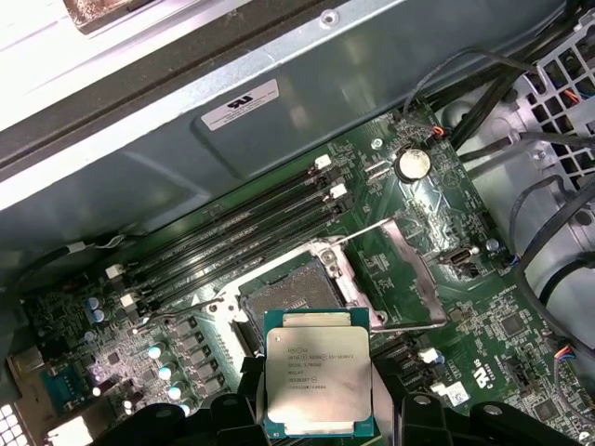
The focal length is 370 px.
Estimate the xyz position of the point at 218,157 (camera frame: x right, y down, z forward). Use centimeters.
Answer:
(-3.8, -3.4, 17.6)

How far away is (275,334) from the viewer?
14.8cm

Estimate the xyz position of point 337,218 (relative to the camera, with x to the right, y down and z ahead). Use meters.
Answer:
(0.027, -0.006, 0.243)

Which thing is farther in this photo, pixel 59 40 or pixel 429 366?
pixel 59 40

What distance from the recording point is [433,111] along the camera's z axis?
0.852ft

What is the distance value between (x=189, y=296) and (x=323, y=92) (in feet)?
0.515

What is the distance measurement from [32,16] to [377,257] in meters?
0.310

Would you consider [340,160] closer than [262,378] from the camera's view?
No

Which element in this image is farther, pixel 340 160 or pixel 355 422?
pixel 340 160

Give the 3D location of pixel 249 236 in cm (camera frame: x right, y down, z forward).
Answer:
(-3.1, 0.6, 24.2)

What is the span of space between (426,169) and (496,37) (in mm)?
83

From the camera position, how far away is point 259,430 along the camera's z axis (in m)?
0.093

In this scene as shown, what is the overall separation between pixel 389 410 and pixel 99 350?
207 millimetres

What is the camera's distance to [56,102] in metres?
0.096

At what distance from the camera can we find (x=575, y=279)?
0.249 m

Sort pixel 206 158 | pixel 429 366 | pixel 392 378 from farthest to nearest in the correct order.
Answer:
pixel 429 366
pixel 206 158
pixel 392 378

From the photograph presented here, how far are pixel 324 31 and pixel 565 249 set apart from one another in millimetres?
246

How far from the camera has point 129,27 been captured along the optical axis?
0.270 meters

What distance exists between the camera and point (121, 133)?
0.097 metres

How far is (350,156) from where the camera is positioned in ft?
0.804

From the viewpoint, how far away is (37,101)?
0.270 meters

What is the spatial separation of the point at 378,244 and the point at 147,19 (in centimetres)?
23.6

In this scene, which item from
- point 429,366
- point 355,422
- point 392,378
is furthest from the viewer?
point 429,366
